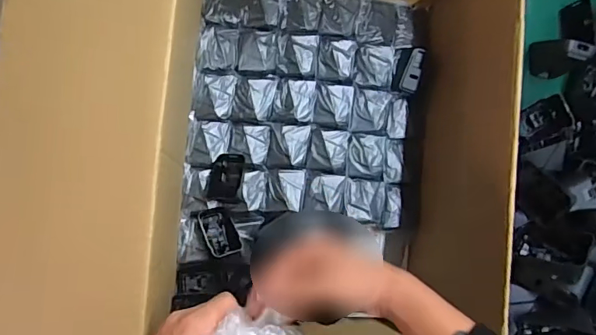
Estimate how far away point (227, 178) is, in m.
0.67
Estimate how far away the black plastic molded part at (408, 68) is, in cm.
71.2
